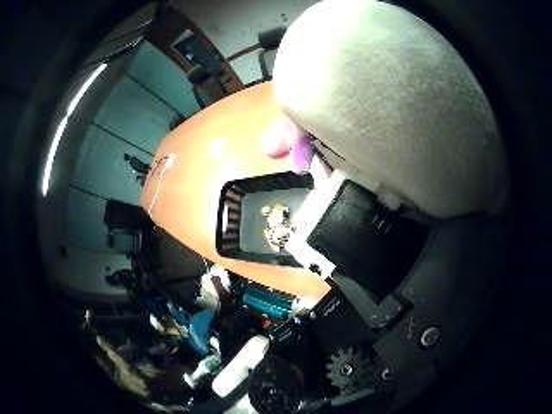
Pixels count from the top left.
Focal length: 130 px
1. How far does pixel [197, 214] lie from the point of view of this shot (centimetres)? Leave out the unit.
73.6
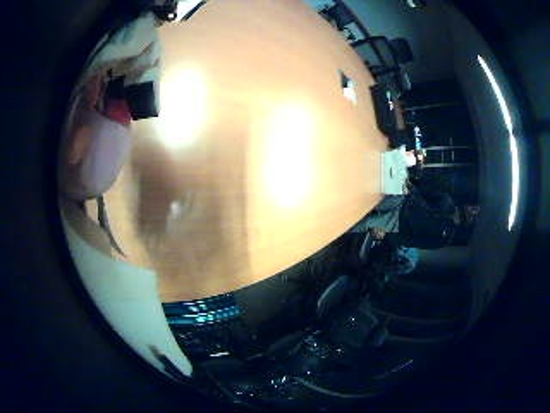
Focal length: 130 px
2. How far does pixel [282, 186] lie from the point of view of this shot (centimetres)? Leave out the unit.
29.0
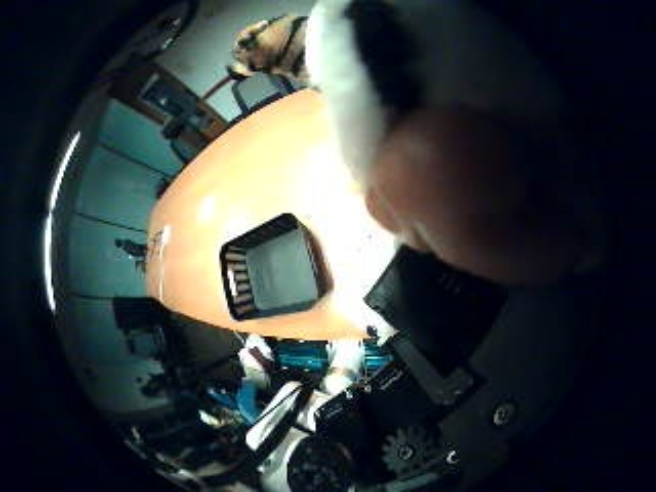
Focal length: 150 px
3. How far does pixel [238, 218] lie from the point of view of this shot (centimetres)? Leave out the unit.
70.2
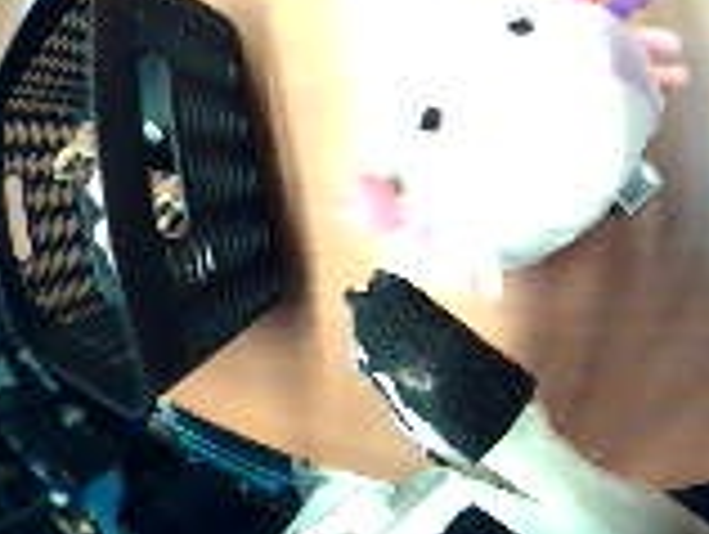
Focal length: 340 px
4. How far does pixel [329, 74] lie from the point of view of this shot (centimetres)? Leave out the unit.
20.3
